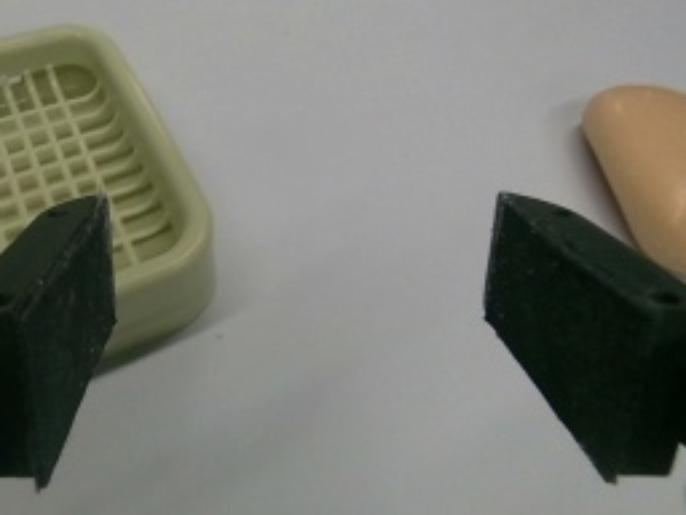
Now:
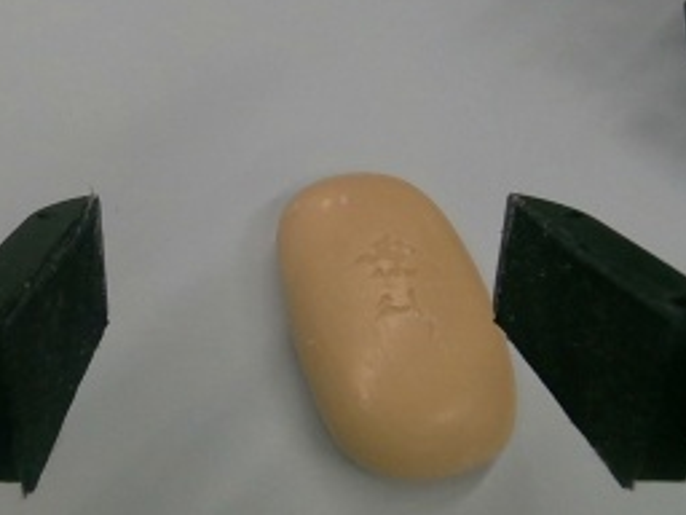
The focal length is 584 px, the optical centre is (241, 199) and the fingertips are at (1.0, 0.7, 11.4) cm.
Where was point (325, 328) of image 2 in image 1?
[645, 165]
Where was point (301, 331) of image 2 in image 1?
[623, 167]
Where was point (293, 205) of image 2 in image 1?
[596, 100]
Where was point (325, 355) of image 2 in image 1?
[646, 180]
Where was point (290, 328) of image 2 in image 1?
[603, 171]
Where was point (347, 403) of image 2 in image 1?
[666, 213]
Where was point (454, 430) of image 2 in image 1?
out of view
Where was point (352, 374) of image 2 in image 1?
[673, 191]
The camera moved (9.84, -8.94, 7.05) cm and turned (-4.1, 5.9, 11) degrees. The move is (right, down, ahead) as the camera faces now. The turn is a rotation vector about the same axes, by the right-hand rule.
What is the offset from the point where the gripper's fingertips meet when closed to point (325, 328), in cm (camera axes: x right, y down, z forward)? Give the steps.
In image 1: (645, 165)
Lens distortion: small
Corrected for the turn = (645, 165) rotated by (4.1, -5.9, -11) degrees = (549, 59)
Shift in y = 59 - 328 = -269 px
Pixels from centre = 59 - 199 = -140 px
Depth = (focal length * move down - pixels from centre * move ahead) / shift = (584 * (-8.94) - (-140) * 7.05) / (-269) = (-5220.96 - (-987)) / (-269) = -4233.96 / (-269) = 15.7 cm
Right of the camera = (x - centre x) * depth / focal length = (325 - 241) * 15.7 / 584 = 2.3 cm
Down from the camera = (y - centre y) * depth / focal length = (328 - 199) * 15.7 / 584 = 3.5 cm
Offset = (right, down, depth) - fingertips = (2.3, 3.5, 15.7) - (1.0, 0.7, 11.4) = (1.3, 2.8, 4.3) cm
Between the fingers? no
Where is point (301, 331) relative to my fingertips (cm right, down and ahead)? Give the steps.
In image 1: (623, 167)
Lens distortion: small
Corrected for the turn = (623, 167) rotated by (4.1, -5.9, -11) degrees = (530, 65)
Shift in y = 65 - 331 = -266 px
Pixels from centre = 65 - 199 = -134 px
Depth = (focal length * move down - pixels from centre * move ahead) / shift = (584 * (-8.94) - (-134) * 7.05) / (-266) = (-5220.96 - (-944.7)) / (-266) = -4276.26 / (-266) = 16.1 cm
Right of the camera = (x - centre x) * depth / focal length = (301 - 241) * 16.1 / 584 = 1.7 cm
Down from the camera = (y - centre y) * depth / focal length = (331 - 199) * 16.1 / 584 = 3.6 cm
Offset = (right, down, depth) - fingertips = (1.7, 3.6, 16.1) - (1.0, 0.7, 11.4) = (0.7, 2.9, 4.7) cm
Between the fingers? no
